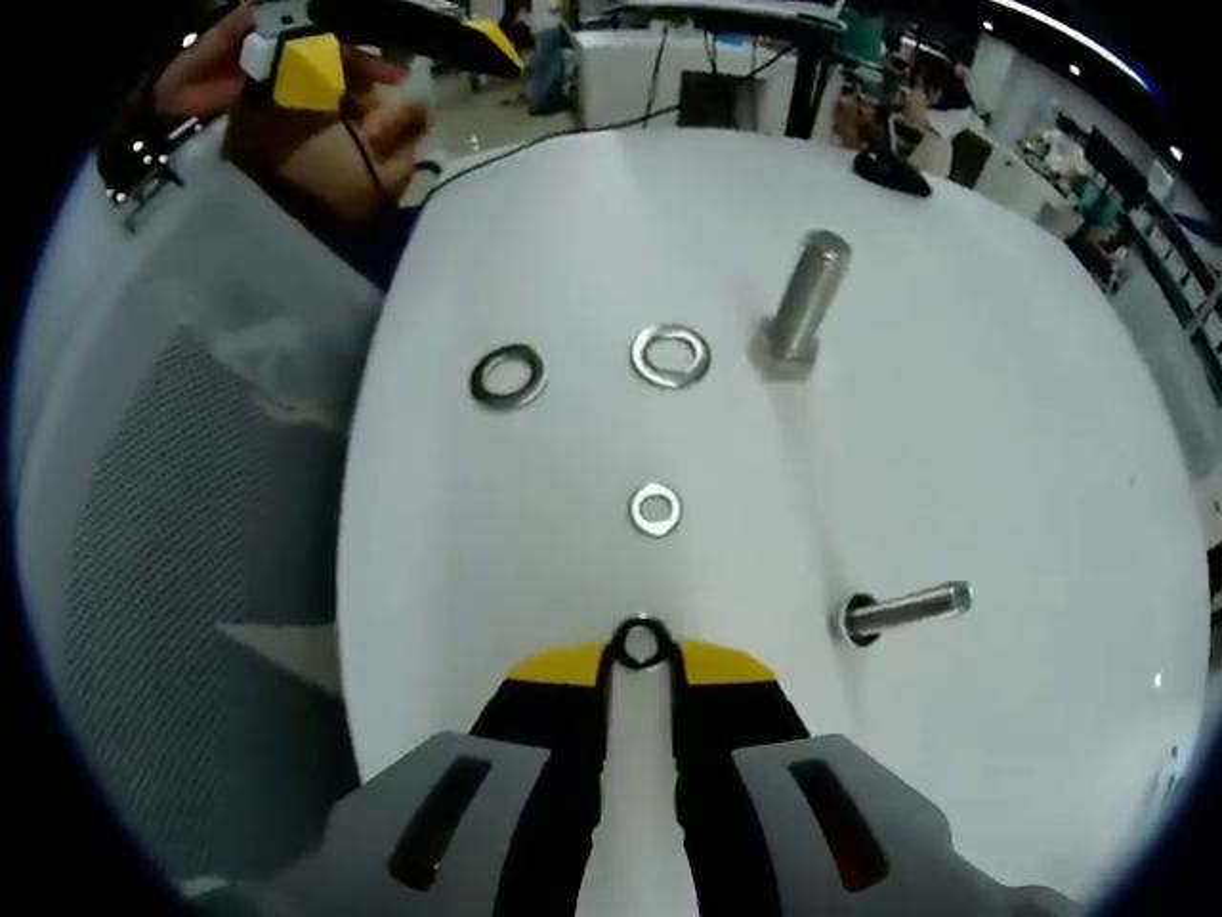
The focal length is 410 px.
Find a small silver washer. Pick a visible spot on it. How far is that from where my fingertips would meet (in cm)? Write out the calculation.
Where the fingertips would meet: at (637, 651), depth ~ 12.5 cm
Small silver washer: at (646, 526), depth ~ 14.3 cm
Ahead = object depth - fingertip depth = 14.3 - 12.5 = 1.8 cm
Right of the fingertips ~ 0.4 cm
Down from the fingertips ~ -4.0 cm
Distance = sqrt(ahead**2 + right**2 + down**2) = sqrt(1.8**2 + 0.4**2 + (-4.0)**2) = 4.4 cm
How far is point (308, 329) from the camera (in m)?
0.170
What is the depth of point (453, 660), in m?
0.123
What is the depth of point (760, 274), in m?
0.203
